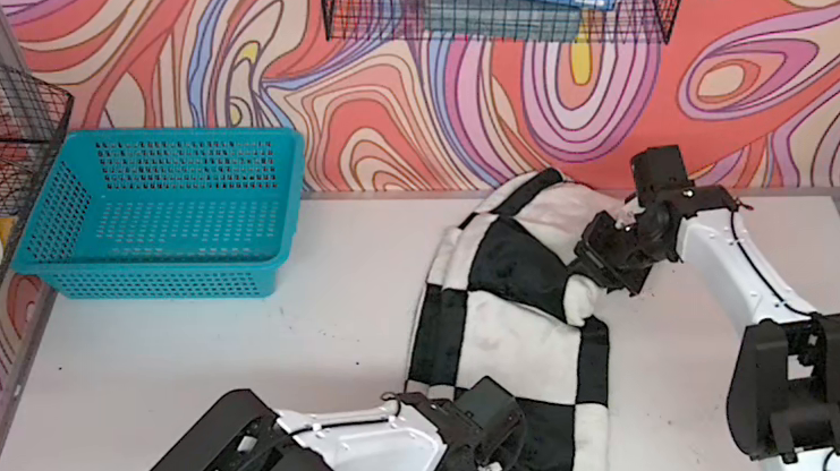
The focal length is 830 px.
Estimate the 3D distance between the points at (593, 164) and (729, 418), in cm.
52.1
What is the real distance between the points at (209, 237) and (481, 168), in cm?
40.8
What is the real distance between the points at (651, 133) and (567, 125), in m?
0.12
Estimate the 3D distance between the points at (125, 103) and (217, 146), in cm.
13.3
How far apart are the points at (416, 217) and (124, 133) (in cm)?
43.5
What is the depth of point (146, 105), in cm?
114.5
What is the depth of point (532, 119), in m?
1.17
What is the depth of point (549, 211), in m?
1.19
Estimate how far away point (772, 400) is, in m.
0.72
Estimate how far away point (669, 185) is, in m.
0.95
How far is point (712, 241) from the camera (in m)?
0.83
